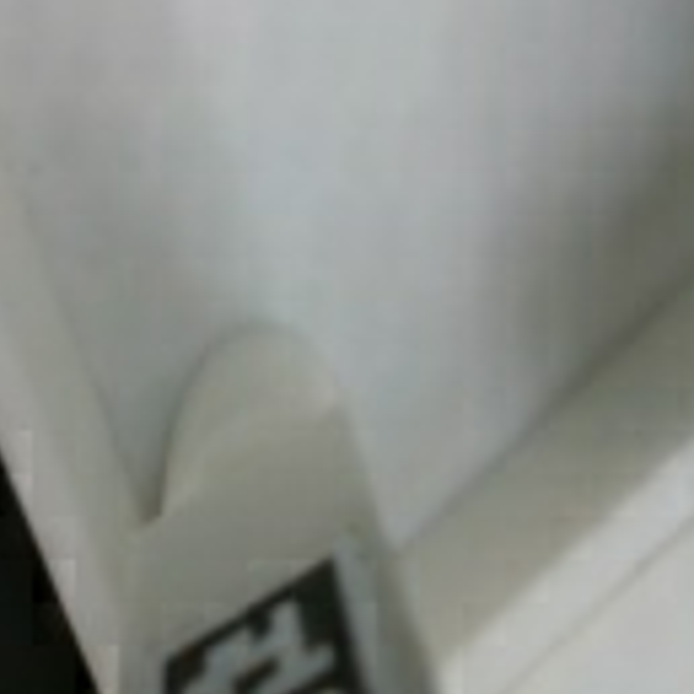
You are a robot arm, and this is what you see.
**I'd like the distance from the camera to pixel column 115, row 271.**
Roughly 14.0 cm.

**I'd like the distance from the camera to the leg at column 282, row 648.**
Roughly 8.8 cm.

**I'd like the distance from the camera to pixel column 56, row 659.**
Roughly 15.0 cm.

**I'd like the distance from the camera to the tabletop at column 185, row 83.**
Roughly 13.7 cm.

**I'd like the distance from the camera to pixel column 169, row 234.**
Roughly 14.0 cm.

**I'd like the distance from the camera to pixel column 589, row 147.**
Roughly 14.8 cm.

